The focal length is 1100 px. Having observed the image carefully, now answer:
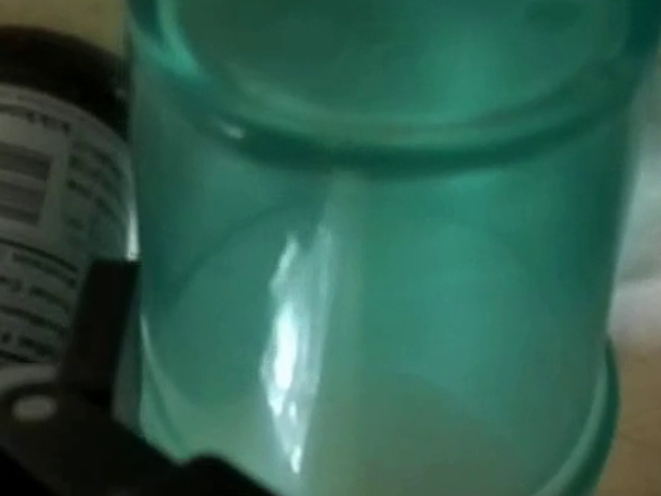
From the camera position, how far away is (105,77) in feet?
0.591

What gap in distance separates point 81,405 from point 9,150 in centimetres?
5.9

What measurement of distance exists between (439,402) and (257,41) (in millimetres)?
55

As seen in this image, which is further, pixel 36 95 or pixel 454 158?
pixel 36 95

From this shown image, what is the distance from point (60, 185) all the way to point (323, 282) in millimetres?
47

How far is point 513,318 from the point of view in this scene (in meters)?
0.150

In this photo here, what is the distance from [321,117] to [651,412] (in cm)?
20.8

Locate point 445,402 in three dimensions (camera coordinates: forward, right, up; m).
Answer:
(0.154, 0.015, -0.021)

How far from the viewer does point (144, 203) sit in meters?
0.155

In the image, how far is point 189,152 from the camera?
0.453ft

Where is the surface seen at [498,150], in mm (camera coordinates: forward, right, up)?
(131, 19, 12)

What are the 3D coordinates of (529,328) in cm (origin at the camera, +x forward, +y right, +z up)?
(15.3, 2.6, -1.1)

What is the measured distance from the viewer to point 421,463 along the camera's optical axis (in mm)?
158

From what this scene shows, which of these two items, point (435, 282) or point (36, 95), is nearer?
point (435, 282)

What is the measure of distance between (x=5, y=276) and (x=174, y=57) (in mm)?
40

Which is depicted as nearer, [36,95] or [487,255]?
[487,255]

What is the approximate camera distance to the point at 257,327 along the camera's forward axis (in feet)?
0.486

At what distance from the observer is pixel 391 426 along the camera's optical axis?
0.507 ft

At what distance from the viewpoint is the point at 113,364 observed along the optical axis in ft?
0.422

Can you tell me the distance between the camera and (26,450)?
0.108m
